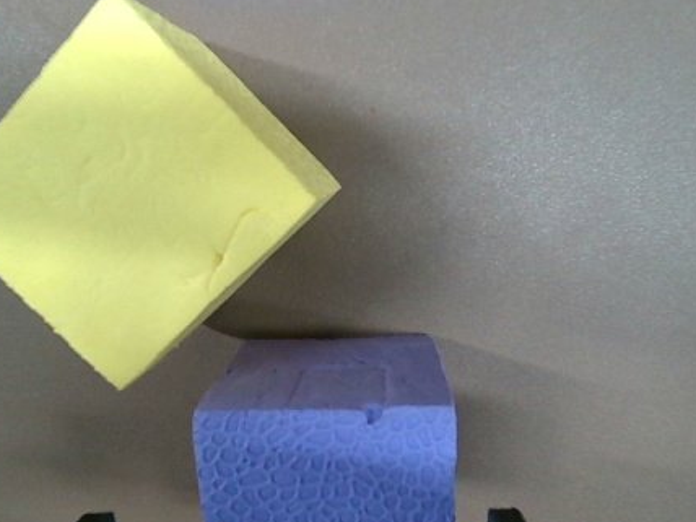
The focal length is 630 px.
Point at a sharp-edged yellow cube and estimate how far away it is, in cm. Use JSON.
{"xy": [137, 184], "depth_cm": 13.0}
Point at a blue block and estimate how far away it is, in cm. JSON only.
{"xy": [326, 439], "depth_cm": 13.6}
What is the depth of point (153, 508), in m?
0.211
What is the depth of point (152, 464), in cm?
20.8
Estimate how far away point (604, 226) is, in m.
0.184
